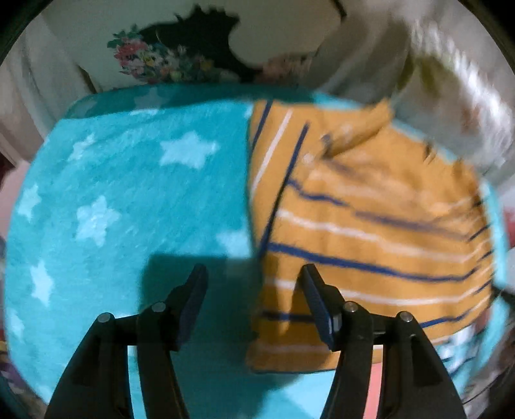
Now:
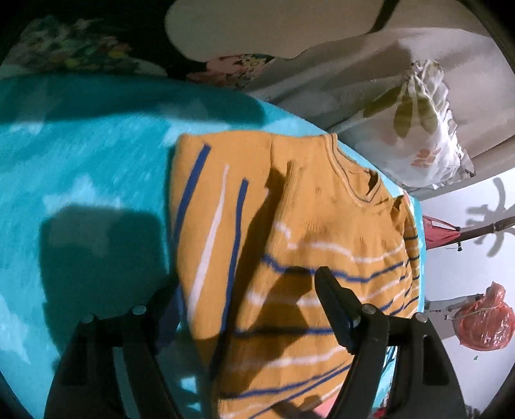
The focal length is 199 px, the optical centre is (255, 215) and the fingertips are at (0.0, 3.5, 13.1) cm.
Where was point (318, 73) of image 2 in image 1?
[351, 64]
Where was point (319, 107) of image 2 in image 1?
[367, 95]
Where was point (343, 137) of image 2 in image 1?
[397, 115]
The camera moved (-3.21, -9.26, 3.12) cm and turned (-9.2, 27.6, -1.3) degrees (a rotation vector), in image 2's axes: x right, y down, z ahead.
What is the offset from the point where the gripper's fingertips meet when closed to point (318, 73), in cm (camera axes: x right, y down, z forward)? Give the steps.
Same point in image 1: (351, 64)
Lens distortion: too large to triangulate
Estimated depth ≈ 20.0 cm
Right of the camera ≈ 8.2 cm
Down from the camera ≈ -18.6 cm
From the fingertips = (right, down, depth) − fingertips = (8.2, -18.6, 20.0) − (0.0, 3.5, 13.1) = (8.2, -22.1, 6.9) cm
Would closing now pinch that exact spot? no
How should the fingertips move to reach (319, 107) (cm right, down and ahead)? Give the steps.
Same point in image 1: (367, 95)
Lens distortion: too large to triangulate
Estimated depth ≈ 26.9 cm
Right of the camera ≈ 10.1 cm
Down from the camera ≈ -17.1 cm
From the fingertips = (right, down, depth) − fingertips = (10.1, -17.1, 26.9) − (0.0, 3.5, 13.1) = (10.1, -20.6, 13.8) cm
Would closing now pinch that exact spot? no
